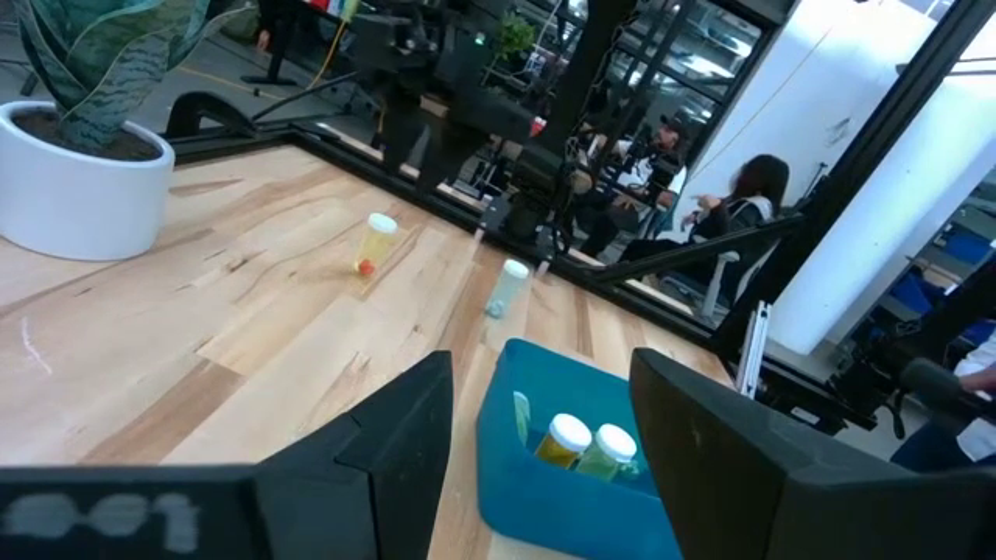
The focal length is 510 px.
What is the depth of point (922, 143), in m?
3.261
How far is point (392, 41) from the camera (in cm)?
36.7
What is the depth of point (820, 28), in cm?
335.2
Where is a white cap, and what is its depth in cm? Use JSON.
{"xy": [568, 430], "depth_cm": 32.0}
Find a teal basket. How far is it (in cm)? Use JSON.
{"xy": [589, 518], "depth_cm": 30.6}
